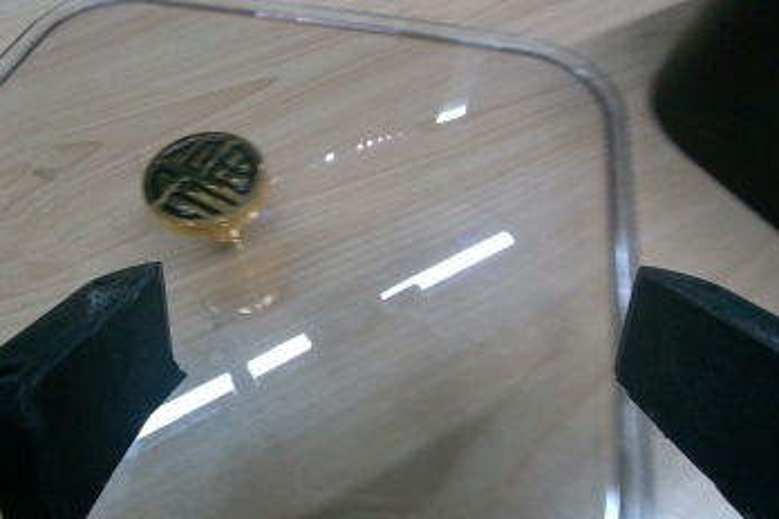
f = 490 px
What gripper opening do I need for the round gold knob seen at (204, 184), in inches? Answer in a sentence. For the round gold knob seen at (204, 184), the width is 1.3 in.
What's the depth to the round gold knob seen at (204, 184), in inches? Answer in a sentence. Measured from the camera, the round gold knob seen at (204, 184) is 5.0 in away.
